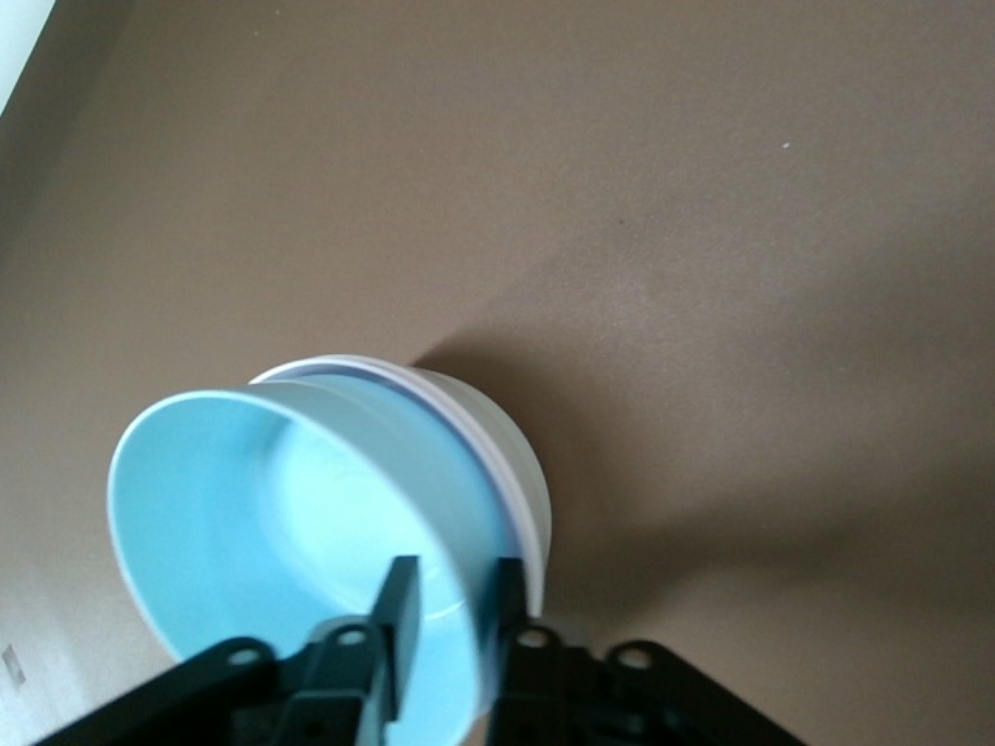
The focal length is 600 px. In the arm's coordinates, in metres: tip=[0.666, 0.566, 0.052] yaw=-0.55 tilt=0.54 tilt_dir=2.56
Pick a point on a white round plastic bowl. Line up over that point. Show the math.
White round plastic bowl: pixel (523, 465)
Spot straight below the gripper: (550, 531)
Gap right in the picture ≈ 0.002 m
Gap up in the picture ≈ 0.028 m
Picture right, in the arm's axes = (cos(yaw), sin(yaw)) = (cos(-0.55), sin(-0.55)) = (0.853, -0.523)
Picture up, in the arm's axes = (-sin(yaw), cos(yaw)) = (0.523, 0.853)
Move = gap right · picture right + gap up · picture up = 0.002 · (0.853, -0.523) + 0.028 · (0.523, 0.853) = (0.016, 0.023) m
Target = tip + move = (0.666, 0.566) + (0.016, 0.023) = (0.682, 0.589) m
Length of the move = √(0.016² + 0.023²) = 0.028 m
Already lined up (within 0.02 m)? 0.028 ≥ 0.02, so no
